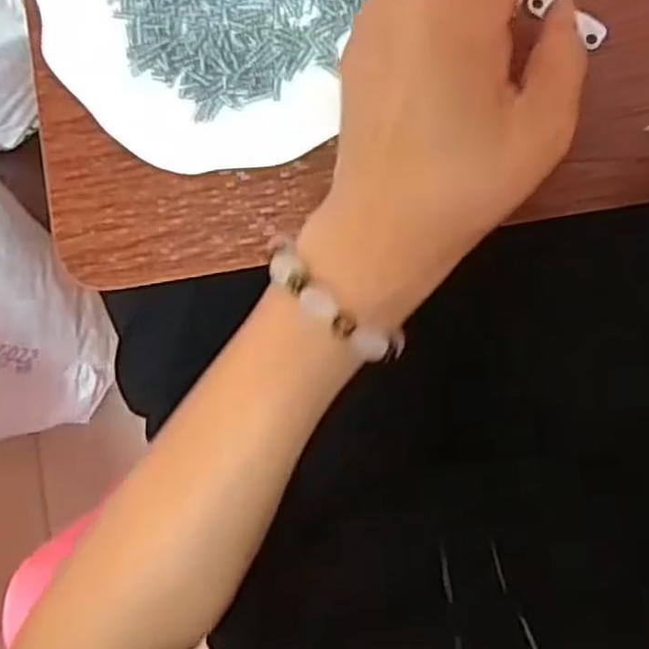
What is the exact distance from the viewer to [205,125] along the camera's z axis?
328 mm

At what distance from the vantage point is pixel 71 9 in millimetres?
334

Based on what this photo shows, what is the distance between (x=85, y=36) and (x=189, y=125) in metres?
0.07

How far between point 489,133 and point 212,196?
16.6 cm

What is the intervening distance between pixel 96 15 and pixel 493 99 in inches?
8.23

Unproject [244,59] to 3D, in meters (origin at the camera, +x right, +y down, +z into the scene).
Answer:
(-0.036, -0.124, 0.326)

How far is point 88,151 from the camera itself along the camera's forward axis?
356 millimetres

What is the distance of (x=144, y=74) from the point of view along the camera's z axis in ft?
1.09

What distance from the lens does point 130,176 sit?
14.04 inches

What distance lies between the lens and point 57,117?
360mm

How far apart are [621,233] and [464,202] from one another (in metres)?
0.21

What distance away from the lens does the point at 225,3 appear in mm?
327

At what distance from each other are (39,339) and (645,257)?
64.3 centimetres

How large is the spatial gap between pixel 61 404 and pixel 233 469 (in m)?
0.63

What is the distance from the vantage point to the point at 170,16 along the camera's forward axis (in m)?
0.33

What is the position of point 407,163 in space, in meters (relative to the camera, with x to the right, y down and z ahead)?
(0.027, -0.053, 0.226)

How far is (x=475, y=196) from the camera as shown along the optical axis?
0.23 metres

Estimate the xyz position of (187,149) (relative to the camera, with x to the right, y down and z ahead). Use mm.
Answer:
(-59, -81, 325)
